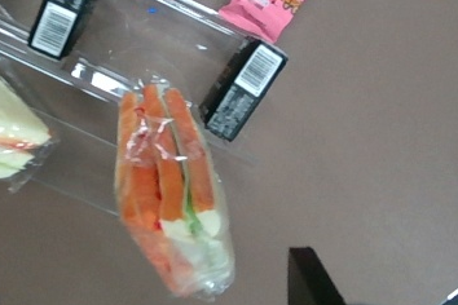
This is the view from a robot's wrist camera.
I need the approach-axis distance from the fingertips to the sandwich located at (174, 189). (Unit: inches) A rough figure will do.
4 inches.
